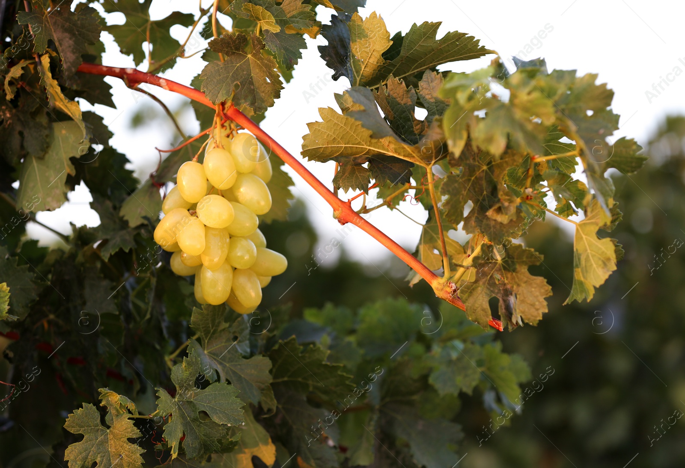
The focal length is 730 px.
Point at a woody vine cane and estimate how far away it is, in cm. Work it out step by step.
Position in the image: (314, 182)
Opposite edges: (85, 63), (499, 326)
Size in the image = sqrt((499 - 85)^2 + (326 - 63)^2) = 490 px
True size ≈ 31.4 cm
Depth = focal length * true size / size in the image = 730 * 31.4 / 490 = 46.8 cm
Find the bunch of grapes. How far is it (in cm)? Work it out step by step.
Position in the image: (222, 223)
Opposite edges: (221, 134), (222, 302)
Size in the image = sqrt((222 - 221)^2 + (302 - 134)^2) = 168 px
True size ≈ 11.3 cm
Depth = focal length * true size / size in the image = 730 * 11.3 / 168 = 49.1 cm
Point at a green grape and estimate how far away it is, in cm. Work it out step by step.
Position in the image: (216, 283)
Opposite edges: (212, 304), (223, 262)
Size in the image = sqrt((223 - 212)^2 + (304 - 262)^2) = 43 px
True size ≈ 3.0 cm
Depth = focal length * true size / size in the image = 730 * 3.0 / 43 = 50.9 cm
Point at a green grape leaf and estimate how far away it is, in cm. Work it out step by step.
Position in the image: (425, 51)
Opposite edges: (358, 83), (476, 39)
Size in the image = sqrt((476 - 358)^2 + (83 - 39)^2) = 126 px
True size ≈ 8.6 cm
Depth = focal length * true size / size in the image = 730 * 8.6 / 126 = 49.8 cm
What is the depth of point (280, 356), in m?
0.58
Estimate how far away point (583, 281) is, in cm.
44.1
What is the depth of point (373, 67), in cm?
49.5
